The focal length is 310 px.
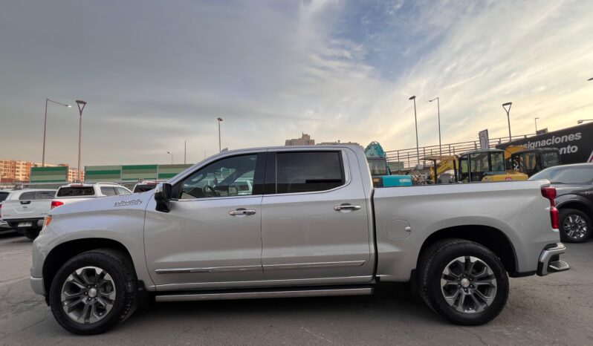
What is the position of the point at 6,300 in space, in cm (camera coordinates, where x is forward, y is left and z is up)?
(445, 411, -181)

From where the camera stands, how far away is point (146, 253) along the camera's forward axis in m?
3.39

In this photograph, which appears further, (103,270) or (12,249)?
(12,249)

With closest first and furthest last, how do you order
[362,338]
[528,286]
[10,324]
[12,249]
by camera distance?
[362,338] → [10,324] → [528,286] → [12,249]

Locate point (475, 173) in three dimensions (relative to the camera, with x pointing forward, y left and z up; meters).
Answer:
(14.05, -8.03, -0.02)

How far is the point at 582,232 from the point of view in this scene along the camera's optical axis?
6.92 metres

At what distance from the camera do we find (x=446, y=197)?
3422 mm

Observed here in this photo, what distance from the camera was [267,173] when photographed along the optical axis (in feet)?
12.0

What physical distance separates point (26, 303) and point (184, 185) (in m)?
3.02

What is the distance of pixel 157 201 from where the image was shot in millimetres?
3361

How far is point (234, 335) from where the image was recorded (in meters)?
3.20

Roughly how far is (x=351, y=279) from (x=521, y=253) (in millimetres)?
1841

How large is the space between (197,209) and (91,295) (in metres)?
1.43

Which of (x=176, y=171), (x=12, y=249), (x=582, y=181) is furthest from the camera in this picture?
(x=176, y=171)

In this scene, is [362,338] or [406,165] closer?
[362,338]

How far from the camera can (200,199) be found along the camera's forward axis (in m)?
3.53

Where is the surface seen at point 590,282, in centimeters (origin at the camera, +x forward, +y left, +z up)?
(446, -417, -156)

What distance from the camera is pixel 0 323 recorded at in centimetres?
367

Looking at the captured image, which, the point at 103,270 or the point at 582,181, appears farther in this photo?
the point at 582,181

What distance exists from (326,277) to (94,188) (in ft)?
30.3

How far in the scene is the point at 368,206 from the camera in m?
3.41

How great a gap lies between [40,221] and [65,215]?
7963 millimetres

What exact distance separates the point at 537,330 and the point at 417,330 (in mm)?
1186
